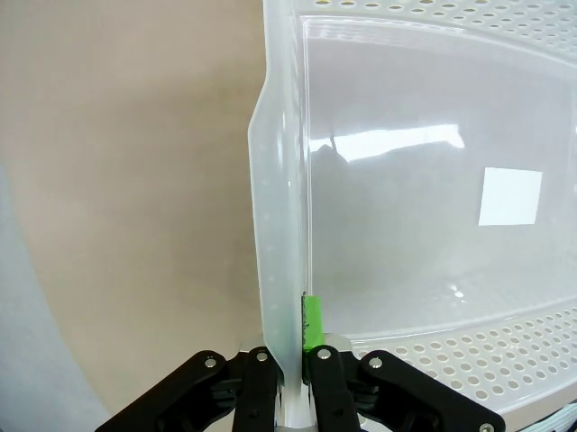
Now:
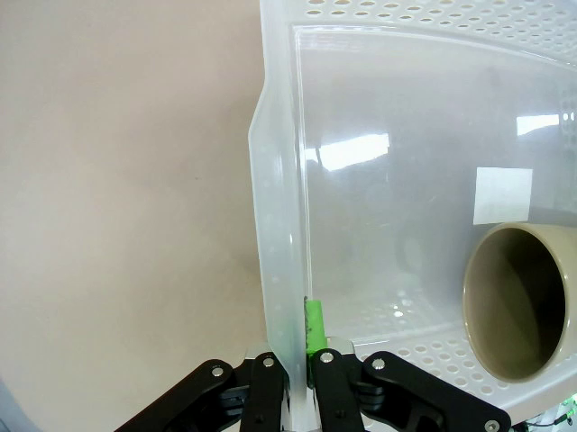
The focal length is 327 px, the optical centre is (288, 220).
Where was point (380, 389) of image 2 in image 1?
on the gripper
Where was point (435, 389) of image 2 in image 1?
on the gripper
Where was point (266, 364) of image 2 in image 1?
on the gripper
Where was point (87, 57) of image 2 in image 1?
out of view
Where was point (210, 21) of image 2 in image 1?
out of view
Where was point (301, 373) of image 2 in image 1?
moved
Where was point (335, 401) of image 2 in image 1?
on the gripper
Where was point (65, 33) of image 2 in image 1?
out of view
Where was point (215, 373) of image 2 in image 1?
on the gripper
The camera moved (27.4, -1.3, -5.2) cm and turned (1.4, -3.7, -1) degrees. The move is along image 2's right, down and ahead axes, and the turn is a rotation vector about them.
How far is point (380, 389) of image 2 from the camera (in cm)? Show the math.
In image 1: it moves with the camera, so can't triangulate
Estimated depth ≈ 8.9 cm
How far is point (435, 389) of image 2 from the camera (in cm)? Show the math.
In image 1: it moves with the camera, so can't triangulate
Estimated depth ≈ 8.0 cm
